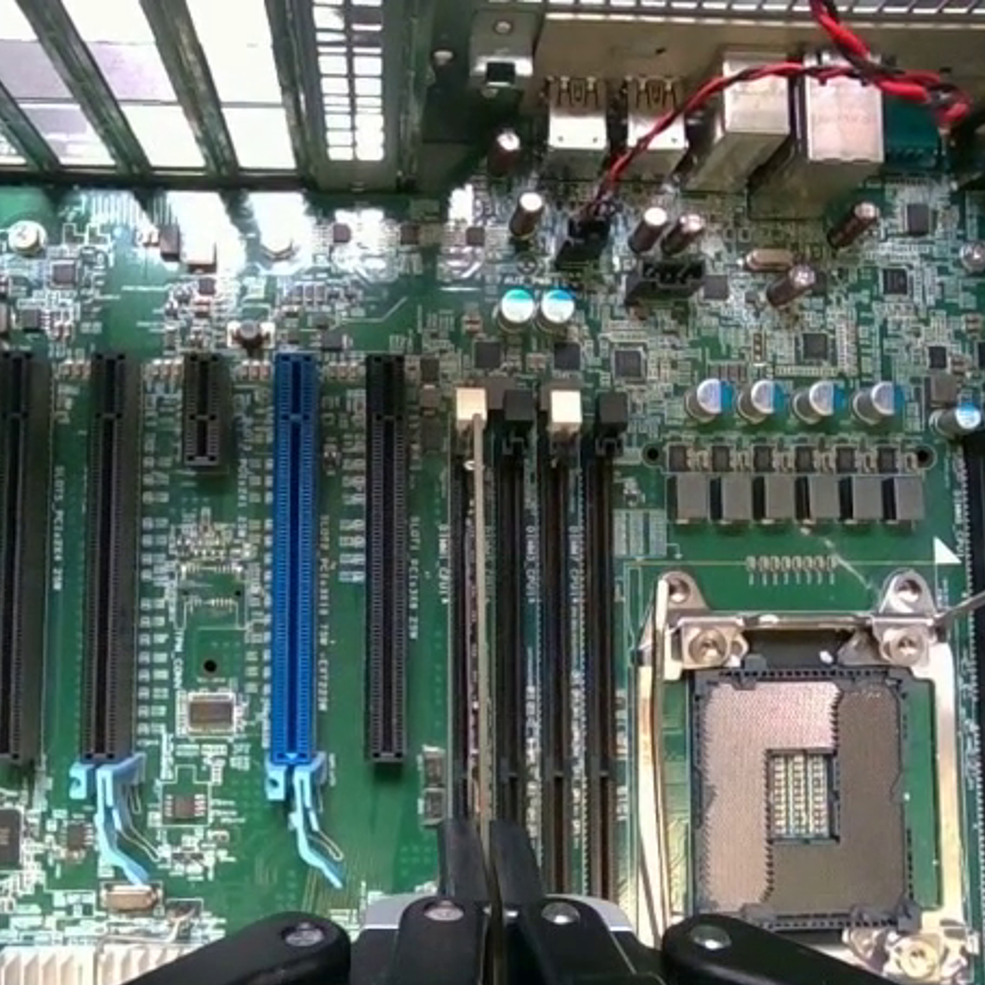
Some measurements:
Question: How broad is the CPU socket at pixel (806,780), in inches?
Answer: 1.9 inches

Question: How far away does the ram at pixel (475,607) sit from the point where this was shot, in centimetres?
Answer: 19.5 centimetres

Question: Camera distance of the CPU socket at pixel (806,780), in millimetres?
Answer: 196 millimetres

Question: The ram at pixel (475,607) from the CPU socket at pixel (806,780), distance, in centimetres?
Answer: 8.7 centimetres

